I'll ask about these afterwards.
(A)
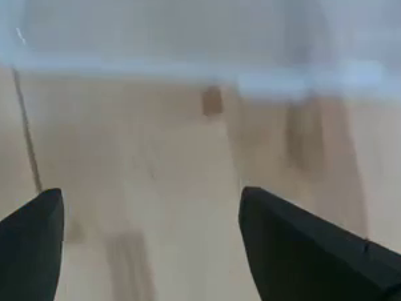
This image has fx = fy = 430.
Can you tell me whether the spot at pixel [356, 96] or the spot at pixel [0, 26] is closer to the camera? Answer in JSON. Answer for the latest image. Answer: {"estimate": "spot at pixel [0, 26]"}
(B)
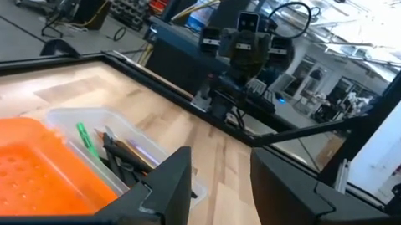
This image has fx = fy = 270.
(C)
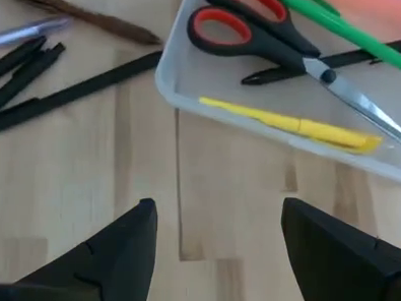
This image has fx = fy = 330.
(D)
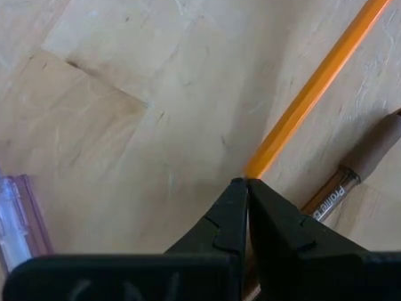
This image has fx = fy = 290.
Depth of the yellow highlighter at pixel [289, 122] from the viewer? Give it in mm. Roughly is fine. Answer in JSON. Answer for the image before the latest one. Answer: {"estimate_mm": 245}
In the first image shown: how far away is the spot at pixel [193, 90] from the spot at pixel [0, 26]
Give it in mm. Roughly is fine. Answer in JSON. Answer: {"estimate_mm": 87}
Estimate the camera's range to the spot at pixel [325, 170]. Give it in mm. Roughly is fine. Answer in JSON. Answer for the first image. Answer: {"estimate_mm": 212}
